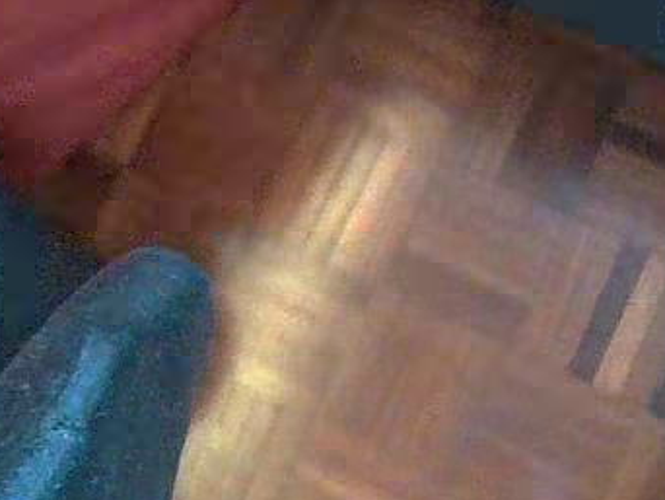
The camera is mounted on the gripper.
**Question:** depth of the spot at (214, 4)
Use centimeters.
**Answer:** 72.1 cm or so.

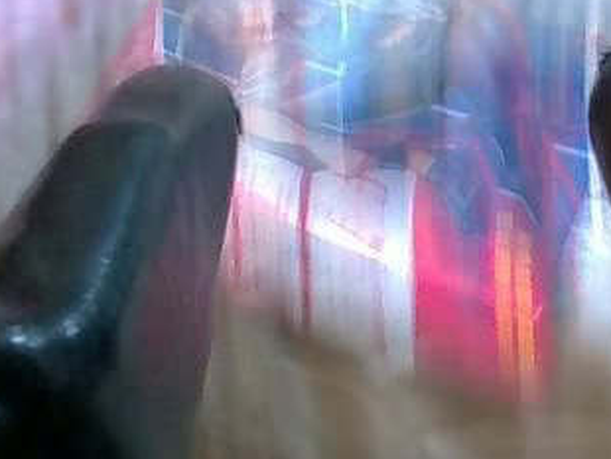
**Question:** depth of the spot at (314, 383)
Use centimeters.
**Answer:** 33.0 cm or so.

